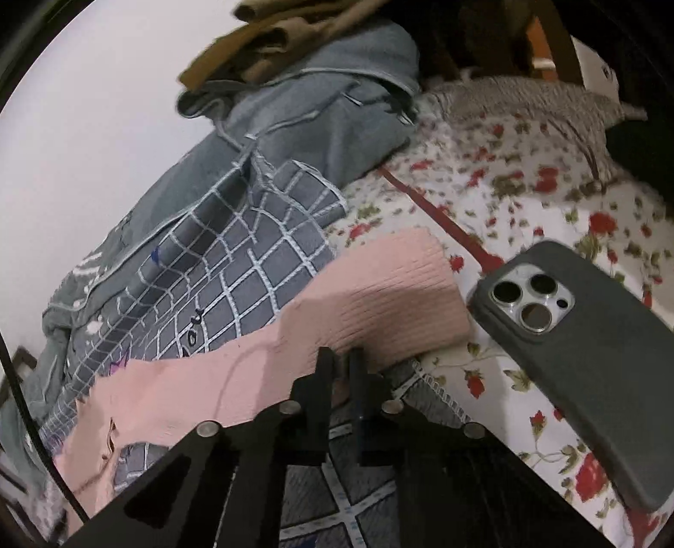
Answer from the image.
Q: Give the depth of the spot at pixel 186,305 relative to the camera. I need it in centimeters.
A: 28.4cm
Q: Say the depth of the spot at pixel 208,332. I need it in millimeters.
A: 238mm
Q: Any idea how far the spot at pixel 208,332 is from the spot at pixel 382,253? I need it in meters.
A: 0.197m
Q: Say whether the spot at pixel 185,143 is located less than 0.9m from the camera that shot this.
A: Yes
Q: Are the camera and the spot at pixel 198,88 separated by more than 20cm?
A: Yes
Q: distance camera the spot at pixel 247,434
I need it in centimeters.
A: 6.3cm
